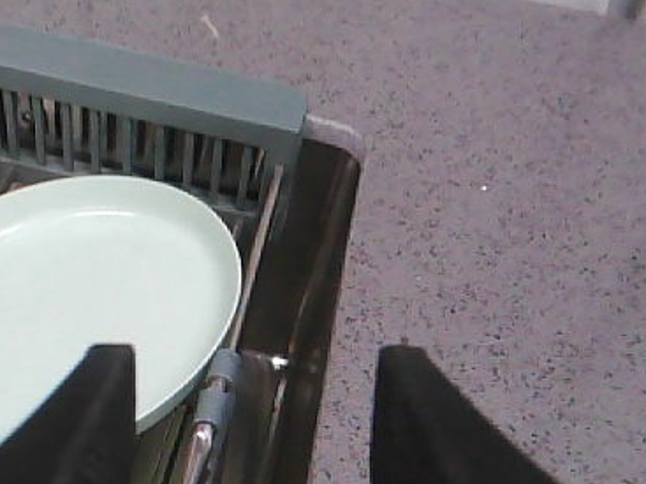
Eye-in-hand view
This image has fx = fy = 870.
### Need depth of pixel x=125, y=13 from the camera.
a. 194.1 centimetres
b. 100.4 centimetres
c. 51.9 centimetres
c

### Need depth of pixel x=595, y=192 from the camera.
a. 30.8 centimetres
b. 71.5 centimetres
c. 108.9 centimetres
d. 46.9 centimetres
d

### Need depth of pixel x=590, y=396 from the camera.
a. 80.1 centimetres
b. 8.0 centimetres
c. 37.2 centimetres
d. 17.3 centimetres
c

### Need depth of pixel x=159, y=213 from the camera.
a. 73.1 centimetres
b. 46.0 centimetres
b

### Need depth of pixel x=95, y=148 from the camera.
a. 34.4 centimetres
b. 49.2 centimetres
b

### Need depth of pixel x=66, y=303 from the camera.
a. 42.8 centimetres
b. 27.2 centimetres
a

